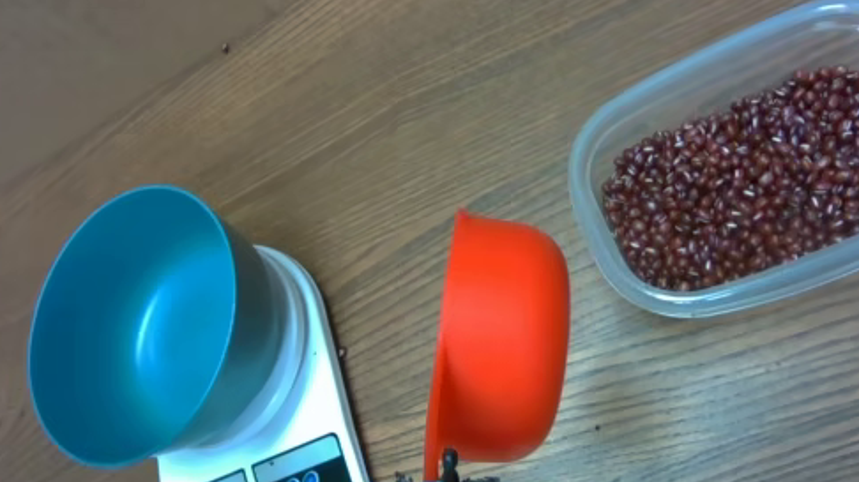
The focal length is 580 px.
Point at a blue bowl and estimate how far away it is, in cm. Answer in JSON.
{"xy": [158, 320], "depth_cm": 40.7}
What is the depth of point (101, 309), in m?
0.39
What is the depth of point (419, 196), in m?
0.40
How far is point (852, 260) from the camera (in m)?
0.23
